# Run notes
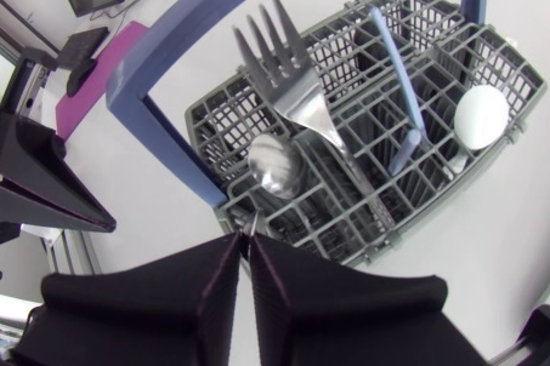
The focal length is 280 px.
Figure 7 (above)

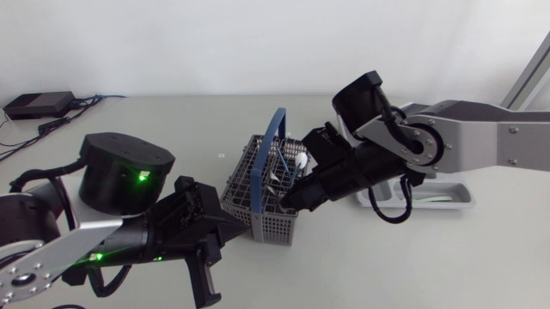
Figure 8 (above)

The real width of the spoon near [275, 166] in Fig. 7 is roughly 2.3 cm.
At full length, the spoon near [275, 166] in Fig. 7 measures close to 3.3 cm.
